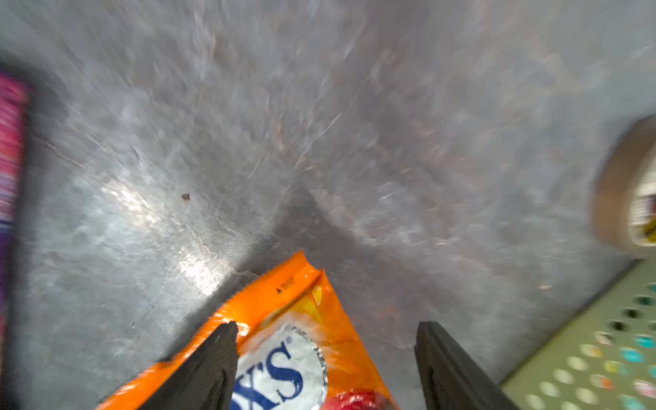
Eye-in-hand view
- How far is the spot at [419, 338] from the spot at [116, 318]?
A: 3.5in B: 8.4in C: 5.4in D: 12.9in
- C
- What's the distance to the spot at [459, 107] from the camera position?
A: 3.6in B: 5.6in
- B
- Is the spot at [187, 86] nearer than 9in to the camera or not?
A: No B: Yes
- B
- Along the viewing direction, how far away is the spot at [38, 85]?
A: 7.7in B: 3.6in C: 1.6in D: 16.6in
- B
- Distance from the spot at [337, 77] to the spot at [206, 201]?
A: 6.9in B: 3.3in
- B
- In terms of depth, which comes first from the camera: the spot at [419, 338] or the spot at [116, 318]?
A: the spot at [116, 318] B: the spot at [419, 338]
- B
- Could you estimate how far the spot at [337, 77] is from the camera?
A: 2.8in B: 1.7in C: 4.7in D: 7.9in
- C
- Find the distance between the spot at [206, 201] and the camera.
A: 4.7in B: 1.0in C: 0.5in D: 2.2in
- A
